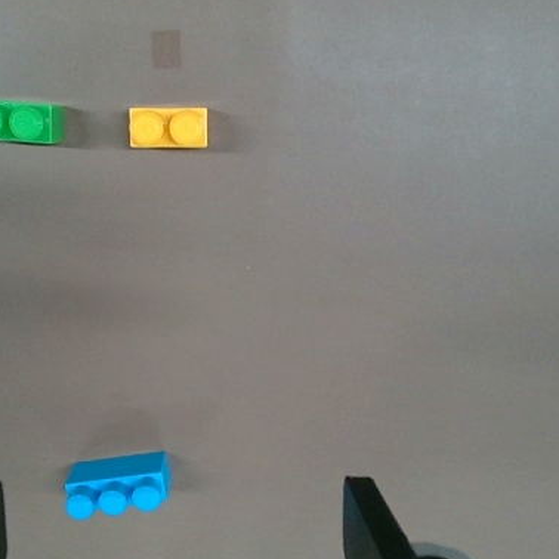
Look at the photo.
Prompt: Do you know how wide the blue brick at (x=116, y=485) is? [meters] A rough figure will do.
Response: approximately 0.06 meters

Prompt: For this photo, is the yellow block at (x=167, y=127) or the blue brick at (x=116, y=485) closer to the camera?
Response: the yellow block

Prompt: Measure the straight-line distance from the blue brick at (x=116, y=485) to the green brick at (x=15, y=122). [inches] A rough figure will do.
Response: approximately 13 inches

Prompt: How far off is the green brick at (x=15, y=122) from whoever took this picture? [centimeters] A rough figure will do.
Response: approximately 44 centimeters

